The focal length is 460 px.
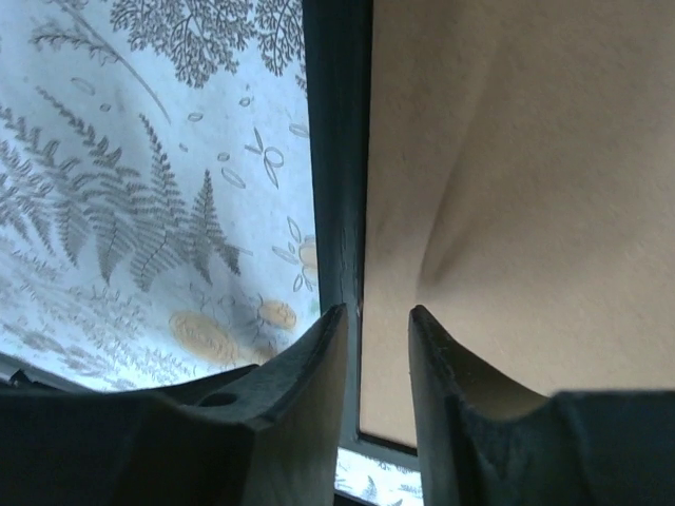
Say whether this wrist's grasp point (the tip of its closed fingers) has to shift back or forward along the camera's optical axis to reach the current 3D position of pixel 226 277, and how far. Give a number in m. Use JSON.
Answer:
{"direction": "forward", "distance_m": 0.056}

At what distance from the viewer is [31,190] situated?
21.6 cm

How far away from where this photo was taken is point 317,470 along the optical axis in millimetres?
85

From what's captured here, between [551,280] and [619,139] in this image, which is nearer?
[619,139]

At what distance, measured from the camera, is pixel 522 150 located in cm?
11.4

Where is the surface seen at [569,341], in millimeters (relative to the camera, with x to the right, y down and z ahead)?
(77, 29, 145)

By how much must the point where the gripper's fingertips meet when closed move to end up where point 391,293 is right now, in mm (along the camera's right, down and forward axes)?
(6, -6, 14)

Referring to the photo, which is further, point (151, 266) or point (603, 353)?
point (151, 266)

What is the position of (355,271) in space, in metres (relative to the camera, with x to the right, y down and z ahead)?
(0.007, 0.007, 0.162)

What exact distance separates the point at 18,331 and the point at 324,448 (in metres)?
0.307

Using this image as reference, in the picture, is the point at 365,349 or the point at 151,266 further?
the point at 151,266

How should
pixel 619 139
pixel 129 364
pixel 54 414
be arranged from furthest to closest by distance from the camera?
pixel 129 364 → pixel 619 139 → pixel 54 414

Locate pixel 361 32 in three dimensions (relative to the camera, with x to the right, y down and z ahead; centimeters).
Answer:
(0.6, -5.5, 11.3)

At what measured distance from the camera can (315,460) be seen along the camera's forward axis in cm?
8.3

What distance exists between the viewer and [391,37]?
11.1cm

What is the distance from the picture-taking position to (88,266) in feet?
0.782

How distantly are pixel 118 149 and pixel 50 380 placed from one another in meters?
0.254

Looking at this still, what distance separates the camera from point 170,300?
0.232 metres

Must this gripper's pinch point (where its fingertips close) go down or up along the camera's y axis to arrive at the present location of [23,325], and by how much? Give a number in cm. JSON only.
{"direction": "down", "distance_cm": 2.7}

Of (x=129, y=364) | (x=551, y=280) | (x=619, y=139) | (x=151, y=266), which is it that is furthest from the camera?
(x=129, y=364)

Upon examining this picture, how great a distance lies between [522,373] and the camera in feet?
0.531

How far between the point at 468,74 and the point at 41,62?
14.8cm

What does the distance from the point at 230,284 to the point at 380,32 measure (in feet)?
0.425

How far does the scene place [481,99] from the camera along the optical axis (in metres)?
0.110

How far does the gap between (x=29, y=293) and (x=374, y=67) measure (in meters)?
0.257

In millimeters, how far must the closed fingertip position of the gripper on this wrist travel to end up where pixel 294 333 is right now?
74

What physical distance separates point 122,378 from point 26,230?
11.8 centimetres
